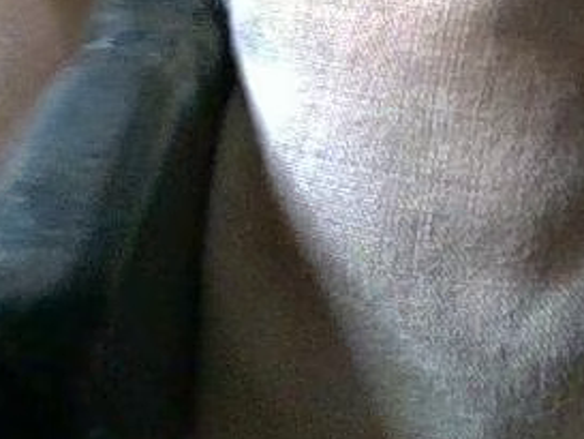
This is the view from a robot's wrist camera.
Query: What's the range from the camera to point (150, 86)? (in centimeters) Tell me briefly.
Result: The image puts point (150, 86) at a depth of 6.7 cm.
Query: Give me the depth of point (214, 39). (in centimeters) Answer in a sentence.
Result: From the viewpoint of this photo, point (214, 39) is 7.8 cm away.
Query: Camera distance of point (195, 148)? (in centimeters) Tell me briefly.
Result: Looking through the camera, point (195, 148) is about 7.0 cm away.
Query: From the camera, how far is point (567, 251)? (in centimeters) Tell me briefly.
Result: Along the camera's viewing axis, point (567, 251) is 6.5 cm out.
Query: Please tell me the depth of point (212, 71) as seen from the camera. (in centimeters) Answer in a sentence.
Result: As far as I can tell, point (212, 71) is 7.5 cm from the camera.
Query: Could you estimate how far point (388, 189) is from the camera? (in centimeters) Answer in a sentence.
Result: Relative to the camera, point (388, 189) sits at a depth of 6.7 cm.
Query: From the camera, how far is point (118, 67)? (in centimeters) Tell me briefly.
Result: The range from the camera to point (118, 67) is 7.0 cm.
